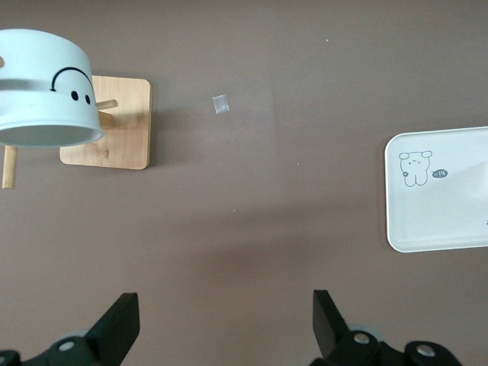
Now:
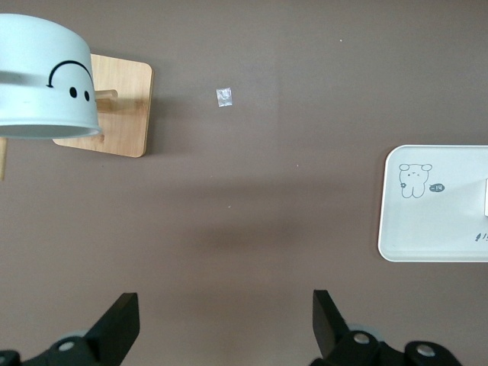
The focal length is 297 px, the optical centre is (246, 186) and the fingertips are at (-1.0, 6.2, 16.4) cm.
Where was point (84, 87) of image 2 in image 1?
[84, 91]
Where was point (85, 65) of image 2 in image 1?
[85, 72]
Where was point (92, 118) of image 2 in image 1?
[93, 120]
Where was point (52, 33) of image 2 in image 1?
[54, 44]
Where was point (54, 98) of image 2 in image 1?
[57, 101]
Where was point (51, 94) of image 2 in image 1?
[54, 97]
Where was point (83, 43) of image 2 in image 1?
[83, 54]
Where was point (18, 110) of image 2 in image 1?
[25, 112]
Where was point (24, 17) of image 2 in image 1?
[27, 31]
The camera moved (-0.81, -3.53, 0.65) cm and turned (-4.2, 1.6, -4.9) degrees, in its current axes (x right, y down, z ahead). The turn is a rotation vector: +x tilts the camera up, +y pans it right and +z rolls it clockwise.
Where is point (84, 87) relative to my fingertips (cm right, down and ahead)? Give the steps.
In image 1: (84, 91)
Lens distortion: small
Corrected for the turn = (84, 91) rotated by (4.2, -1.6, 4.9) degrees = (78, 50)
Disparity in y = 50 − 87 = -37 px
Pixels from centre = 50 − 186 = -136 px
Depth = (focal length × move down − pixels from centre × move ahead) / disparity = (297 × (-3.53) − (-136) × 0.65) / (-37) = (-1048.41 − (-88.4)) / (-37) = -960.01 / (-37) = 25.9 cm
Right of the camera ≈ -14.3 cm
Down from the camera ≈ -8.8 cm
From the fingertips = (right, down, depth) − fingertips = (-14.3, -8.8, 25.9) − (-1.0, 6.2, 16.4) = (-13.3, -15.0, 9.5) cm
If I closed now, would that point be between the fingertips? no
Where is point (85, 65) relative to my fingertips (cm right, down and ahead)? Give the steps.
In image 1: (85, 72)
Lens distortion: small
Corrected for the turn = (85, 72) rotated by (4.2, -1.6, 4.9) degrees = (80, 30)
Disparity in y = 30 − 65 = -35 px
Pixels from centre = 30 − 186 = -156 px
Depth = (focal length × move down − pixels from centre × move ahead) / disparity = (297 × (-3.53) − (-156) × 0.65) / (-35) = (-1048.41 − (-101.4)) / (-35) = -947.01 / (-35) = 27.1 cm
Right of the camera ≈ -14.9 cm
Down from the camera ≈ -11.2 cm
From the fingertips = (right, down, depth) − fingertips = (-14.9, -11.2, 27.1) − (-1.0, 6.2, 16.4) = (-13.9, -17.4, 10.7) cm
If I closed now, would that point be between the fingertips? no
